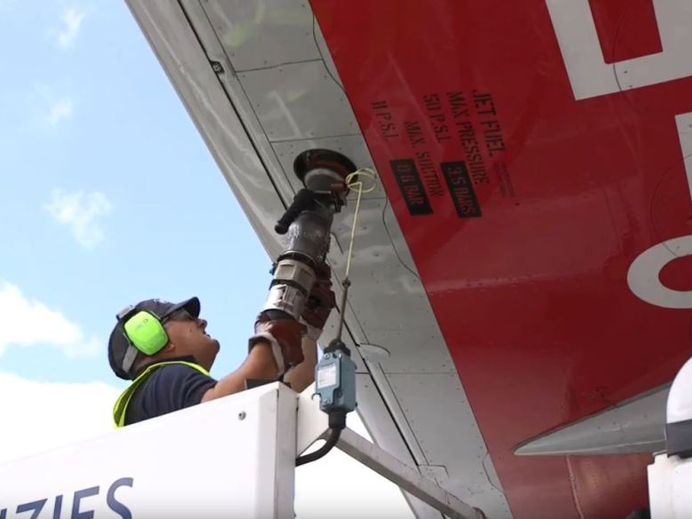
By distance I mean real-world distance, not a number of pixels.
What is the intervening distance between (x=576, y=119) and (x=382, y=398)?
1.79m

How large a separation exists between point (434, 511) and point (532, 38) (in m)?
1.96

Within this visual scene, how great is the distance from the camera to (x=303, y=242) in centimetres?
269

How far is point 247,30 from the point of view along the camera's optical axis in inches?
100

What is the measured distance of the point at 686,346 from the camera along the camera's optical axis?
10.5ft

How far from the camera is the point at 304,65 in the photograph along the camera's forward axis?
102 inches

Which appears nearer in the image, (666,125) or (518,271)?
(666,125)

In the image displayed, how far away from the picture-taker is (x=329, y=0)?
7.85ft

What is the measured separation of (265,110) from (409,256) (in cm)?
78

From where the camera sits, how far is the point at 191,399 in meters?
2.24

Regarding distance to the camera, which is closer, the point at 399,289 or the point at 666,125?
the point at 666,125

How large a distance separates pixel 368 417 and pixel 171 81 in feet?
6.59

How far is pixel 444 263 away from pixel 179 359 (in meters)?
1.04

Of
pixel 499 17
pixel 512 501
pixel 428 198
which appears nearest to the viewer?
pixel 499 17

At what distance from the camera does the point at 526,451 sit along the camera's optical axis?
3.82 meters

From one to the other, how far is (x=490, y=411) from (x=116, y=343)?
177 centimetres

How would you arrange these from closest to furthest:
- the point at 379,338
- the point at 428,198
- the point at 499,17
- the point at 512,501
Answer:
the point at 499,17, the point at 428,198, the point at 379,338, the point at 512,501

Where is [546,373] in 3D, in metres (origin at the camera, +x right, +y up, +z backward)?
(0.83, -0.48, -3.42)

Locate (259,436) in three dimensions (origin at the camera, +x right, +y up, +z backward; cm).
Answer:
(-17, -35, -160)

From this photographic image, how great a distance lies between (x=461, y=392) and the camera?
366 centimetres

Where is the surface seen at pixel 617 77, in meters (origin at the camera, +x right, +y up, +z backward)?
(0.81, 0.54, -2.43)

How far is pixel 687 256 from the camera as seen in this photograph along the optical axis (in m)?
2.88

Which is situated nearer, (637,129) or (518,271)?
(637,129)
